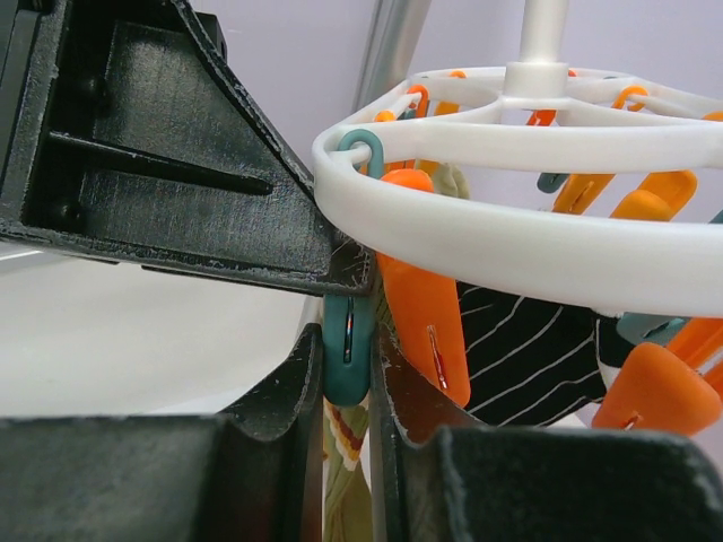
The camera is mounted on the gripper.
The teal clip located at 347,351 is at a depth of 12 cm.
